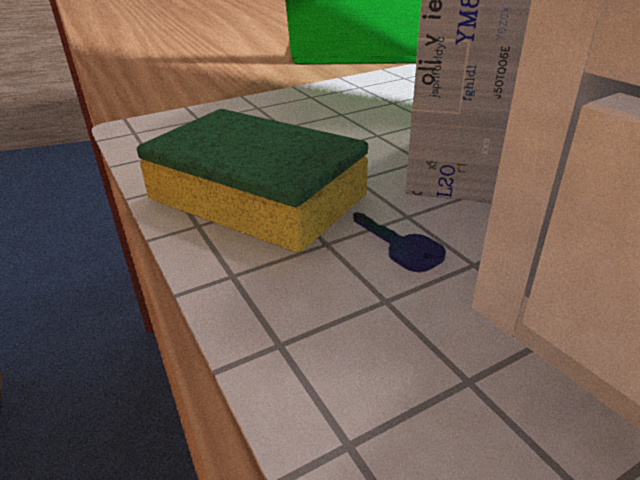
### What depth would a depth sensor at the camera report for the key at x=406, y=246 in cm? No need to be exact.
20 cm

### Which is farther away in this picture, the point at x=96, y=383 or the sponge at x=257, y=175?
the point at x=96, y=383

### Which of the point at x=597, y=304 and the point at x=314, y=34 is the camera farther from?
the point at x=314, y=34

### is the point at x=240, y=183 closer than 29 cm to the camera
True or false?
true

### Distance of the sponge at x=257, y=175 relative to the key at x=406, y=246 in cm? No need to be exact.
6 cm

